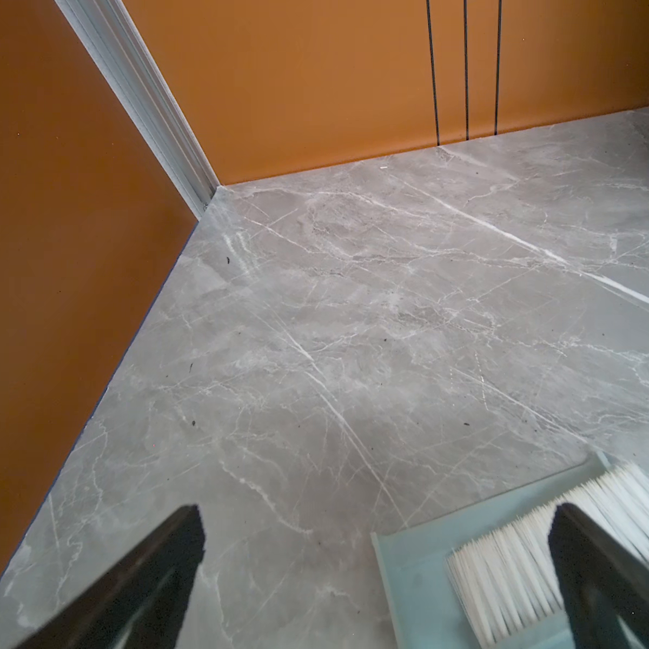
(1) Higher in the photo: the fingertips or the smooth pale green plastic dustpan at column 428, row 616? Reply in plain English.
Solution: In the photo, the fingertips appear higher than the smooth pale green plastic dustpan at column 428, row 616.
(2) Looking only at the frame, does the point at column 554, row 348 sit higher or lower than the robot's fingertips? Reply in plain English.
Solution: The point at column 554, row 348 is higher in the frame.
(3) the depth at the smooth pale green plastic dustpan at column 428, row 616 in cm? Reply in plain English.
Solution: From where the picture was taken, the smooth pale green plastic dustpan at column 428, row 616 is about 18 cm away.
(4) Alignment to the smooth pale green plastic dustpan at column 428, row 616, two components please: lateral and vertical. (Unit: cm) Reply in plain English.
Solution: The in-plane displacement between the gripper axis and the smooth pale green plastic dustpan at column 428, row 616 amounts to 3 cm right and 11 cm down.
